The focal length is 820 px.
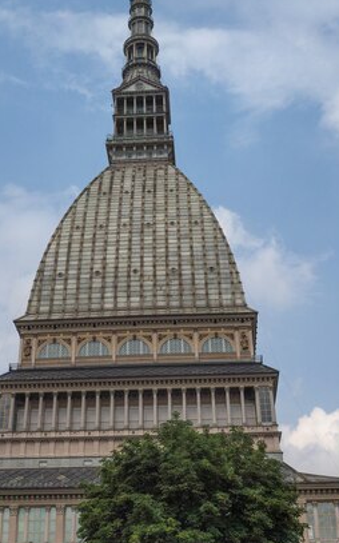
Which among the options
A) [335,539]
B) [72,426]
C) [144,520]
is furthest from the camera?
[72,426]

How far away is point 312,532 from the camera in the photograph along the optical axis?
207 ft

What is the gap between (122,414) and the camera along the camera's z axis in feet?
246

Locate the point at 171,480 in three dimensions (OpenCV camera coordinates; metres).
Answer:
(0.08, 8.26, 32.17)

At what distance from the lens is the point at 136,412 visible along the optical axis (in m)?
74.8

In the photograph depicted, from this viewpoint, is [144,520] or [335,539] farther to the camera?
[335,539]

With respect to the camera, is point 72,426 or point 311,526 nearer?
point 311,526

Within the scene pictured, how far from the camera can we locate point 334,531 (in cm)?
6322

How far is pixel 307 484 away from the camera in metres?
64.4

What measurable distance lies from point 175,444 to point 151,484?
1922 mm

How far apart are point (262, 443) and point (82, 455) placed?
132 ft

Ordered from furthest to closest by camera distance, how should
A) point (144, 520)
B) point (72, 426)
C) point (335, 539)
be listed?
point (72, 426), point (335, 539), point (144, 520)

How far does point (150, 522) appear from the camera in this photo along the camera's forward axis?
30649 mm

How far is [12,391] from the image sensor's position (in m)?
76.3

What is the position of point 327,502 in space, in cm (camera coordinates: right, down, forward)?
(1235, 1810, 6423)

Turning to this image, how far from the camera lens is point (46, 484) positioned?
6470 cm

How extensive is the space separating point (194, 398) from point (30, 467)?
1601cm

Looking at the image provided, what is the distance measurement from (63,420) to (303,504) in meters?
23.6

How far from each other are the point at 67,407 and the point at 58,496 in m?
12.7

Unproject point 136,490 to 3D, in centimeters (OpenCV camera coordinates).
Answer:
(-133, 896, 3337)

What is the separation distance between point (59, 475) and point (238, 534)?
39.7m

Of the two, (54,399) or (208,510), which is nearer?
(208,510)

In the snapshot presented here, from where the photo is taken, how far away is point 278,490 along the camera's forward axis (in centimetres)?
3320
